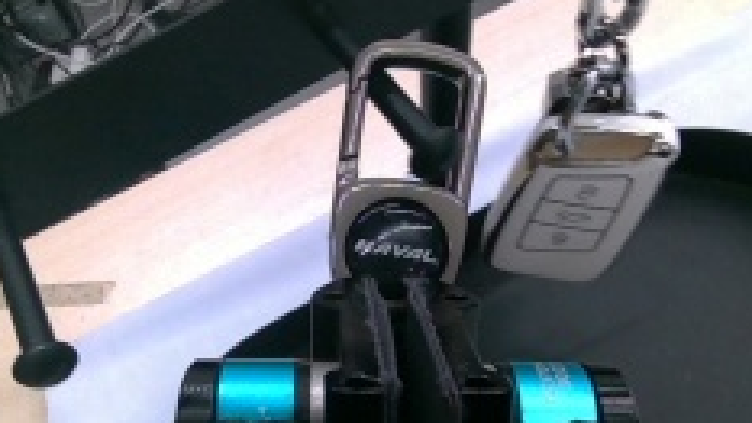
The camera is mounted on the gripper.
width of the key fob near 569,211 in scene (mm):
37
